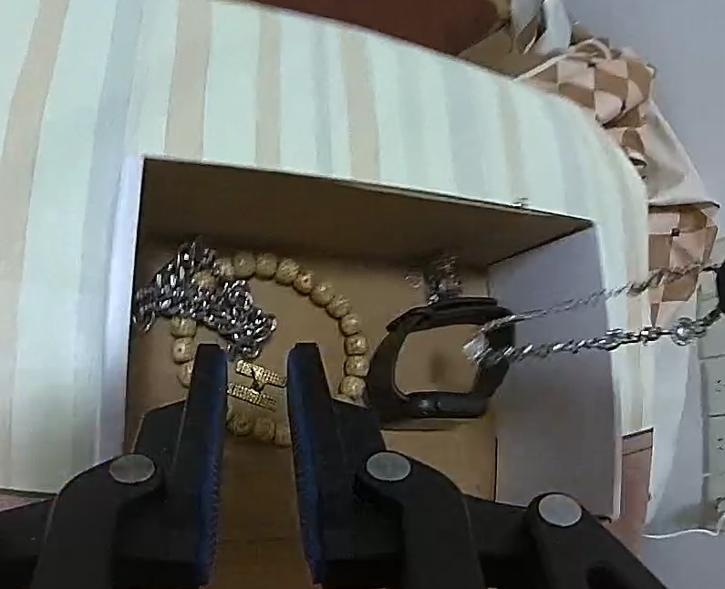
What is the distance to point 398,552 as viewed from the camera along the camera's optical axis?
0.236 ft

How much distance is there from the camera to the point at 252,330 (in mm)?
204

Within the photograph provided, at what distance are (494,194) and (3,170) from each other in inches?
9.08

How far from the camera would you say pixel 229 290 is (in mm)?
202

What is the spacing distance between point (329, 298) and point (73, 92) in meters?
0.13

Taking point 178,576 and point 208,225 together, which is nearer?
point 178,576

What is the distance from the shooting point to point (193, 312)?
0.19m

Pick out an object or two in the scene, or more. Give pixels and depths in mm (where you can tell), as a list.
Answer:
- open cardboard box (558, 444): 218 mm
- black band (417, 398)
- thin silver chain (606, 340)
- beaded bracelet (339, 303)
- chunky silver chain (193, 298)

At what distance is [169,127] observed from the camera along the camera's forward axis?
8.14 inches

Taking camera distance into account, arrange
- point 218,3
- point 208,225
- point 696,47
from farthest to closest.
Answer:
point 696,47 > point 218,3 > point 208,225

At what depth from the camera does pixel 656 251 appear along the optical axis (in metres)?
0.71

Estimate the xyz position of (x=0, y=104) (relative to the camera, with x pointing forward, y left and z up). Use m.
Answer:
(0.173, 0.138, 0.071)

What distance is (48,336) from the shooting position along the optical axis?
172 mm

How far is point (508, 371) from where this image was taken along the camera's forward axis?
24.5cm

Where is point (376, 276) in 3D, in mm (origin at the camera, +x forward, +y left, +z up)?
(237, -6, 7)

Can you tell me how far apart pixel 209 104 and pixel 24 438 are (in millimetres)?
152

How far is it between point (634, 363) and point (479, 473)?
13.7 cm

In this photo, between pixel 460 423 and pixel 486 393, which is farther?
pixel 460 423
